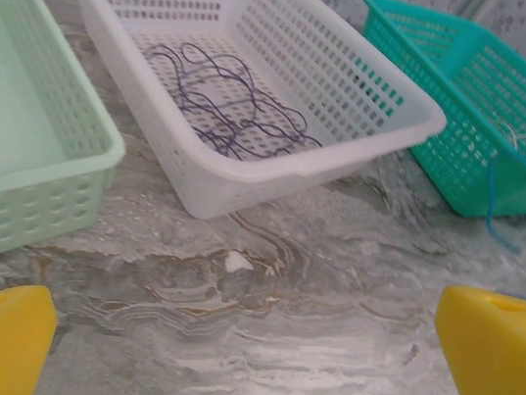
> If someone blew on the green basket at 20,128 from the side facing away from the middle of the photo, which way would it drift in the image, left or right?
right
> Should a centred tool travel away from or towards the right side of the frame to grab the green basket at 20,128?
away from
